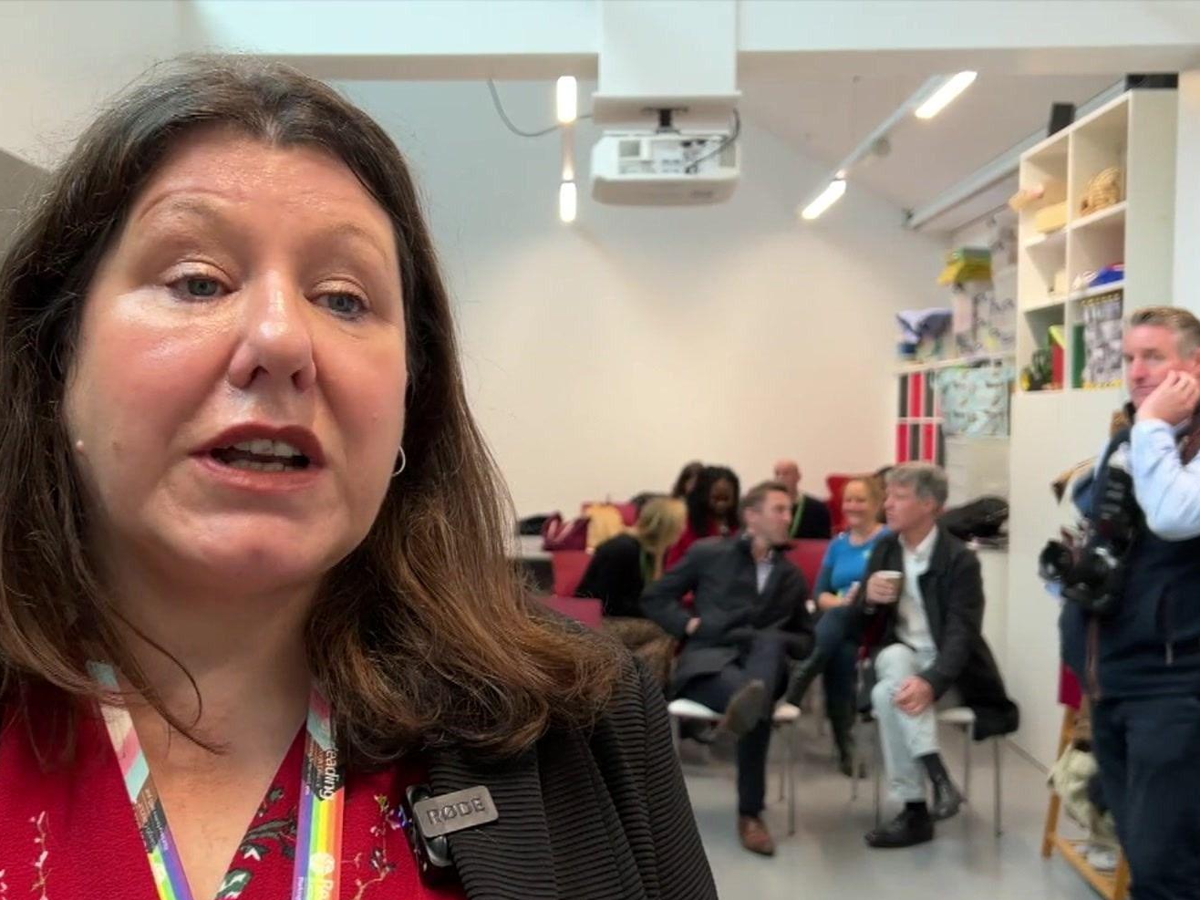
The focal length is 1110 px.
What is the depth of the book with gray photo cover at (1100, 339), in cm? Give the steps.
Endpoints: (1102, 293), (1102, 387)
Physical span ≈ 35.8 cm
Apparent span = 387 − 293 = 94 px
Depth = focal length × physical span ÷ apparent span = 1110 × 35.8 ÷ 94 = 422.7 cm
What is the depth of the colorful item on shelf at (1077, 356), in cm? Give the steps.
Endpoints: (1078, 323), (1078, 388)
Physical span ≈ 26.1 cm
Apparent span = 388 − 323 = 65 px
Depth = focal length × physical span ÷ apparent span = 1110 × 26.1 ÷ 65 = 445.7 cm
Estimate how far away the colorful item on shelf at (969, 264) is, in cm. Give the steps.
Endpoints: (941, 271), (992, 271)
Physical span ≈ 30.9 cm
Apparent span = 992 − 941 = 51 px
Depth = focal length × physical span ÷ apparent span = 1110 × 30.9 ÷ 51 = 672.5 cm
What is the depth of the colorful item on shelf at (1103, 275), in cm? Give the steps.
Endpoints: (1075, 285), (1124, 270)
Physical span ≈ 19.8 cm
Apparent span = √((1124 − 1075)² + (285 − 270)²) = 51 px
Depth = focal length × physical span ÷ apparent span = 1110 × 19.8 ÷ 51 = 430.9 cm
